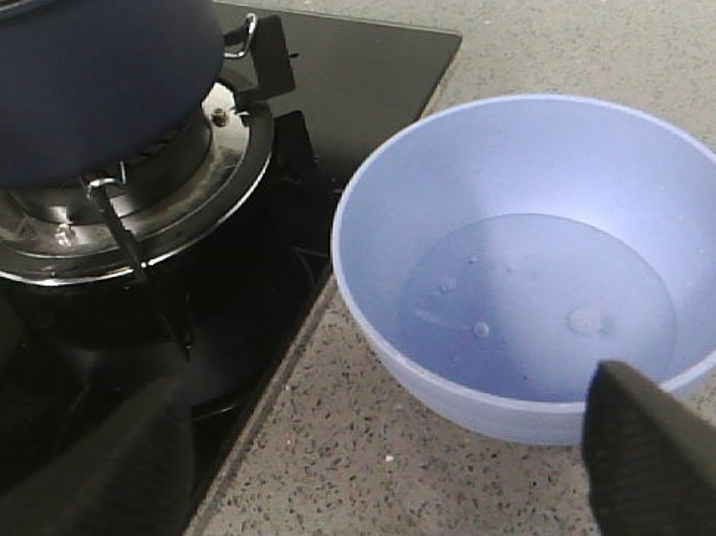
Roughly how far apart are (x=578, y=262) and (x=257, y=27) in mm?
204

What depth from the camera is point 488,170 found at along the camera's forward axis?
0.317 meters

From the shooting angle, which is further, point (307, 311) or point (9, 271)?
point (9, 271)

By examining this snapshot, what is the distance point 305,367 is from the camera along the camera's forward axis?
313 mm

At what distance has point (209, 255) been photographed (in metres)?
0.358

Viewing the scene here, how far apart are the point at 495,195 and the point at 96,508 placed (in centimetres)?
26.2

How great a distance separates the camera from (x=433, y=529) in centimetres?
26.3

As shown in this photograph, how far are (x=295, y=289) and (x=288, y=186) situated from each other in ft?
0.230

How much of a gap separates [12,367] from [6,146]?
99mm

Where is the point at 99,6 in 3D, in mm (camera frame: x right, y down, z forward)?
(-95, -97, 268)

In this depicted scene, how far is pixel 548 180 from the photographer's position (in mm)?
313

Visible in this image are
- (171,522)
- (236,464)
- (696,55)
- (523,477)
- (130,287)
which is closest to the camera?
(171,522)

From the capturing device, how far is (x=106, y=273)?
347 millimetres

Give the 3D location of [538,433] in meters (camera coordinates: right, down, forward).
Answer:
(0.055, 0.051, 0.223)

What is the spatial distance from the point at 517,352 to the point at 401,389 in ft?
0.165

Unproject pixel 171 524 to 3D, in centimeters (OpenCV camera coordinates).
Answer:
(-2.6, 3.6, 10.7)

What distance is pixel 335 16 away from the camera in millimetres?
488

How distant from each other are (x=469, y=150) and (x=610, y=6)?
0.716 ft

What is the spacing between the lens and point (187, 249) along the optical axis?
0.354 m

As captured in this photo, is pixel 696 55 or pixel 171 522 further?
pixel 696 55

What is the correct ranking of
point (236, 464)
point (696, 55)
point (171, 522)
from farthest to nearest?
point (696, 55) > point (236, 464) > point (171, 522)

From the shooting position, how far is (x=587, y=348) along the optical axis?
0.950 feet
